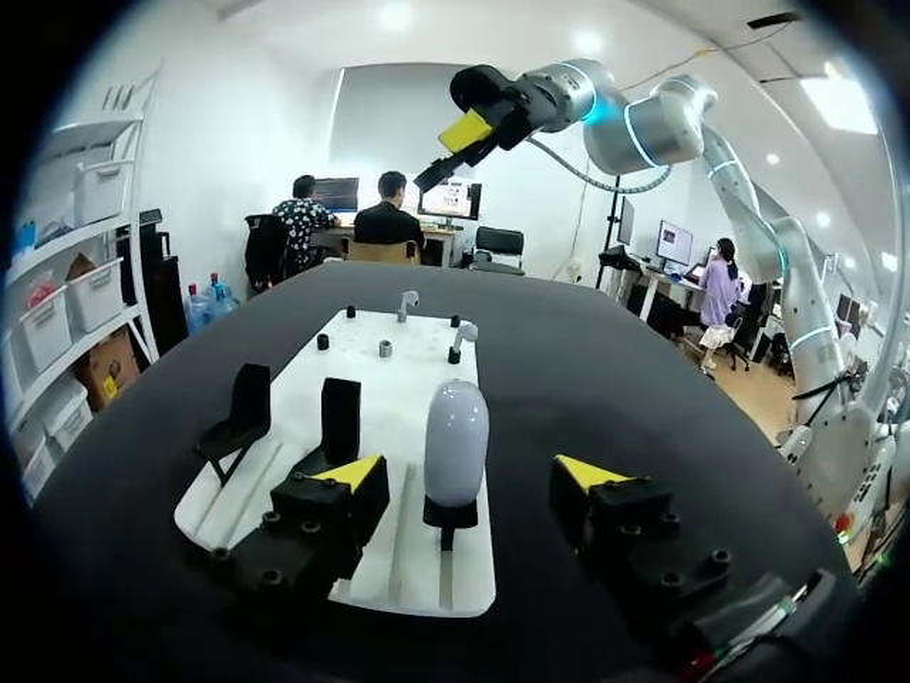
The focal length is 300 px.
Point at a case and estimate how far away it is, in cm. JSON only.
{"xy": [457, 440], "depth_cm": 9.9}
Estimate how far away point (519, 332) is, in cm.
36.1
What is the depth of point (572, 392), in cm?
25.2
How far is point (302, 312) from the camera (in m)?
0.336
